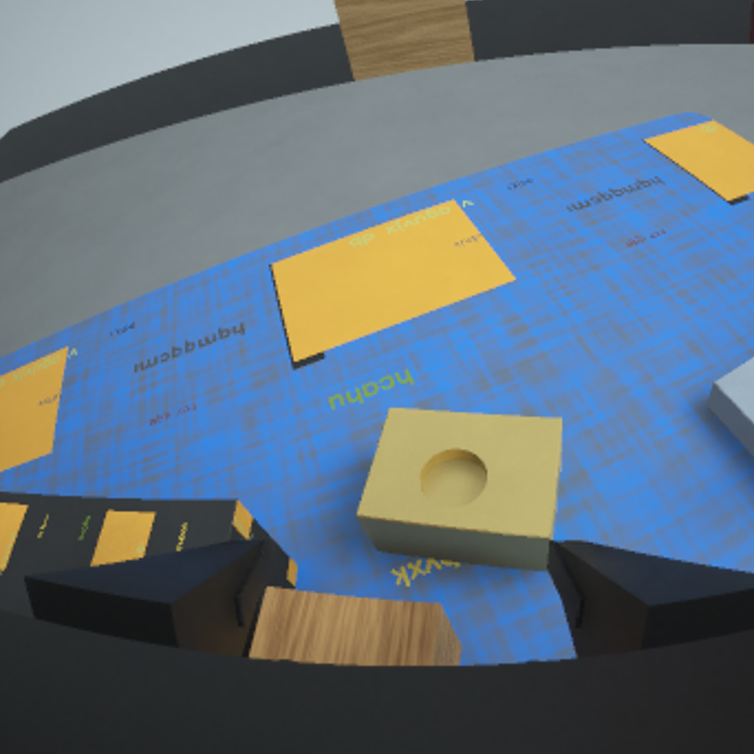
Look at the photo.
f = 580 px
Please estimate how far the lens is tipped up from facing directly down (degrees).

42

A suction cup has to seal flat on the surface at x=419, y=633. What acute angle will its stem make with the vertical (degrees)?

0

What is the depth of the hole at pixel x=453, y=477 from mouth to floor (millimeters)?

7

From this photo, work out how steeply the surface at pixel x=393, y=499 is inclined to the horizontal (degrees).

0

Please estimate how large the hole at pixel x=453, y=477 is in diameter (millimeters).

25

